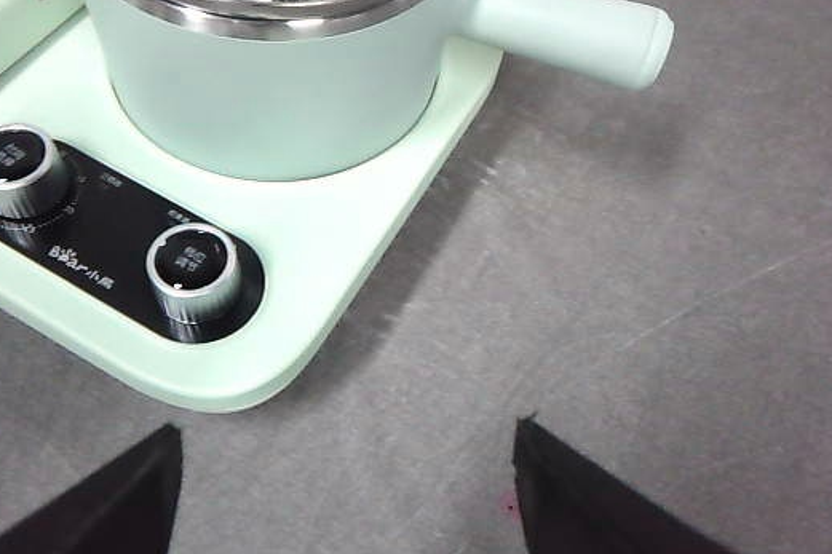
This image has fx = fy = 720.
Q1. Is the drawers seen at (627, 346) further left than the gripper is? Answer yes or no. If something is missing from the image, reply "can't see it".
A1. can't see it

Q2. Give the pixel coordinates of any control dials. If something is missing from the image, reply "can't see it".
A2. (194, 265)

